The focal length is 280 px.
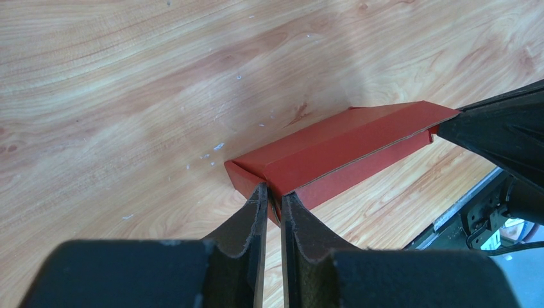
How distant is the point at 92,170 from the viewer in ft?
0.576

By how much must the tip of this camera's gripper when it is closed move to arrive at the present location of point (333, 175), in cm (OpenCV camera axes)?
(3.4, -0.6, 1.2)

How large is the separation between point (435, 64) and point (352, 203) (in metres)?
0.175

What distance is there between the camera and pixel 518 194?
1.199 ft

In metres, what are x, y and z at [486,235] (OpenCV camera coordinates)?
(0.290, 0.108, 0.379)

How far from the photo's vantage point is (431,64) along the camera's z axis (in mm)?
292

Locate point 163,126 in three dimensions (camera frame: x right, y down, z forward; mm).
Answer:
(-78, -21, 189)

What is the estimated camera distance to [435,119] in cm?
16.3

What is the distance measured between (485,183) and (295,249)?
41.1cm

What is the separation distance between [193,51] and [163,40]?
1.9cm

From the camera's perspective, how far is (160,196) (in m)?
0.196

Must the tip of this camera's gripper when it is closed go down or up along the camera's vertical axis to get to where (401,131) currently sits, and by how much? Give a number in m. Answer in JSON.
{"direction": "up", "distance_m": 0.032}

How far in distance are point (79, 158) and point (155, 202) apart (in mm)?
55

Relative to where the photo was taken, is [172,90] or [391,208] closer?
[172,90]

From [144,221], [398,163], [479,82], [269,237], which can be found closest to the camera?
[144,221]

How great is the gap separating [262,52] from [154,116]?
92 millimetres

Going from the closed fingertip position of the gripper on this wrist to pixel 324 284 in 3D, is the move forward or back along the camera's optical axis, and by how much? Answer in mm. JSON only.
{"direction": "back", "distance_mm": 110}

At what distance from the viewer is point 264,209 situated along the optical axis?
0.348ft

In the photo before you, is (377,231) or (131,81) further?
(377,231)

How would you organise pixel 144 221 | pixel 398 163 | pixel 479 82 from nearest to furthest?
pixel 144 221, pixel 398 163, pixel 479 82

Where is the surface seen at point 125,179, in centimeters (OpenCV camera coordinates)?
(-10.1, 1.5, 18.5)

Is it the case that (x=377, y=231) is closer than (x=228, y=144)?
No

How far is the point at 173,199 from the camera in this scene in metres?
0.201

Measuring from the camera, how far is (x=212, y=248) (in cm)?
3.4

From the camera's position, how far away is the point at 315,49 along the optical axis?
23.0 cm

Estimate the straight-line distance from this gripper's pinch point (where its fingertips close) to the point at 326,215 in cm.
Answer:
13.1

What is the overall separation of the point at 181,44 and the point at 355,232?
23.4 cm
